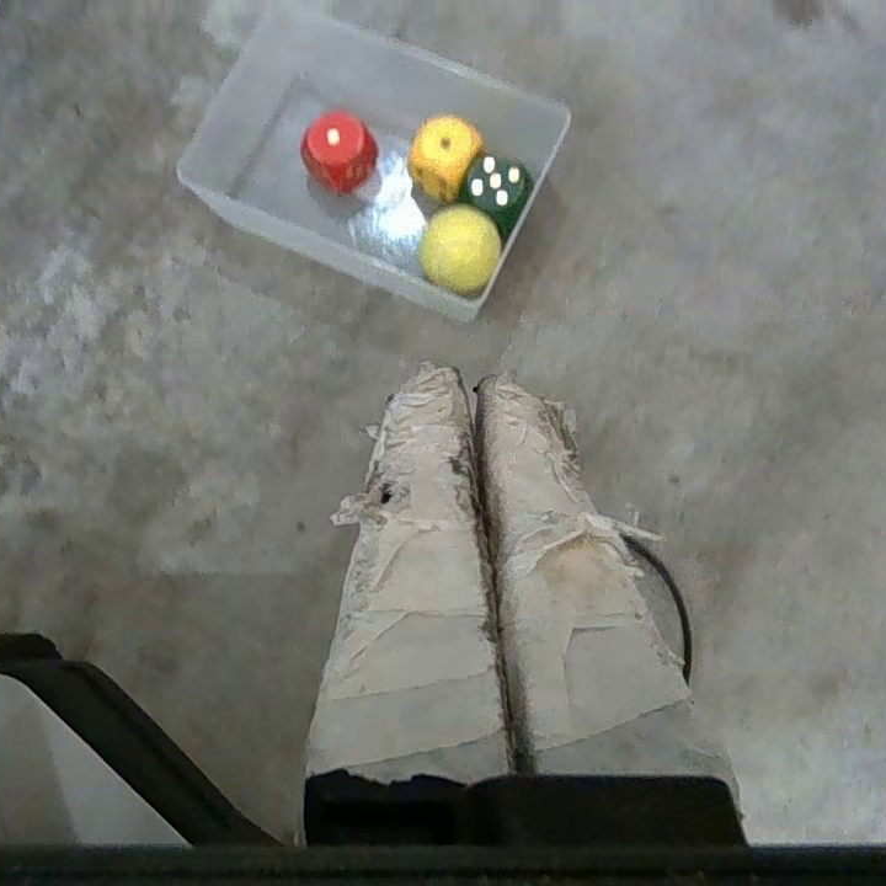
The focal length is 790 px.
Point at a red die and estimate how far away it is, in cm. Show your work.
Location: (335, 145)
Endpoints: (311, 123), (365, 177)
Size in pixels = √((365 - 311)² + (177 - 123)²) = 76 px
Real size ≈ 6.1 cm
Depth = focal length × real size / size in pixels = 790 × 6.1 / 76 = 63.4 cm
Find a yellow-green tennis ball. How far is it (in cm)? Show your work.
Location: (462, 244)
Endpoints: (444, 287), (475, 209)
Size in pixels = √((475 - 444)² + (287 - 209)²) = 84 px
Real size ≈ 6.5 cm
Depth = focal length × real size / size in pixels = 790 × 6.5 / 84 = 61.1 cm
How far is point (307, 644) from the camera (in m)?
0.630
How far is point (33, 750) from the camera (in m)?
0.382
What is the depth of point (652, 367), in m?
0.653
